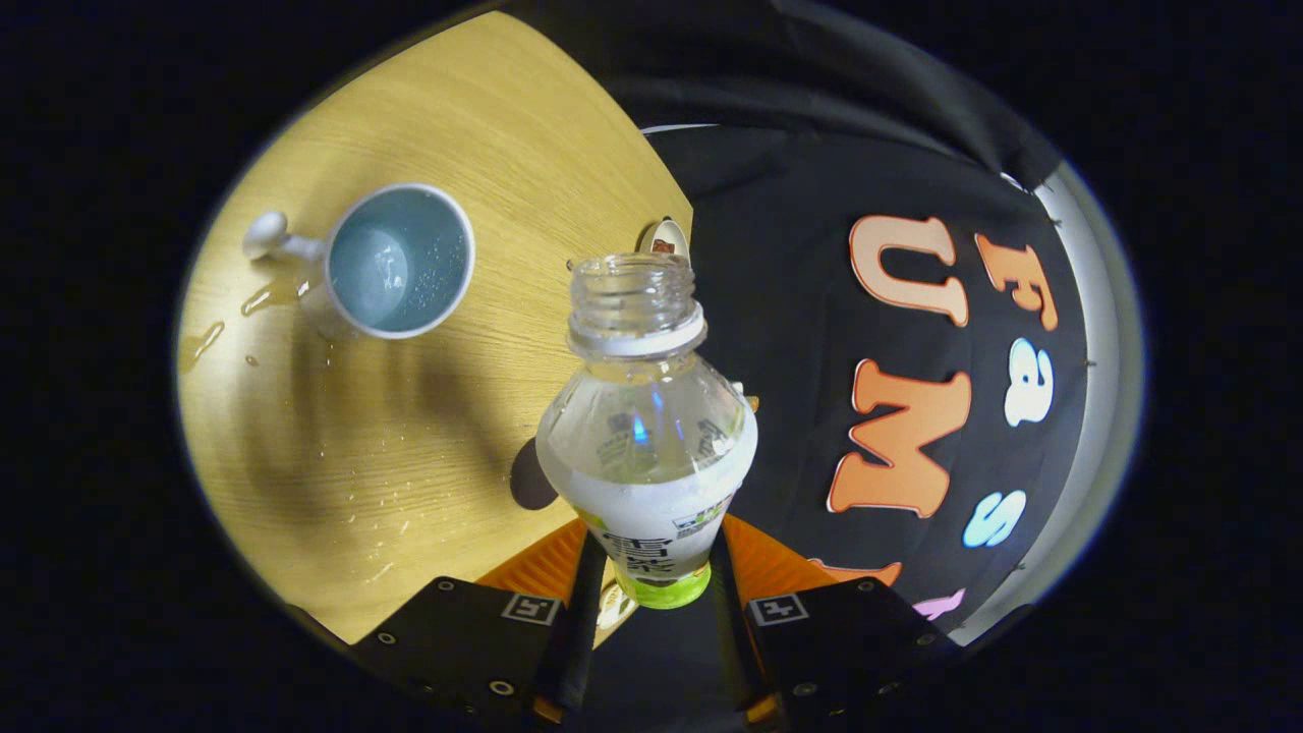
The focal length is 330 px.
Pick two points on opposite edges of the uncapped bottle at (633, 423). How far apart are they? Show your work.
True size ≈ 5.5 cm
Edges: (550, 405), (754, 451)
Size in the image = √((754 − 550)² + (451 − 405)²) = 209 px
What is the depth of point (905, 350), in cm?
55.1
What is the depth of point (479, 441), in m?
0.247
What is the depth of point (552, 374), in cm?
34.0
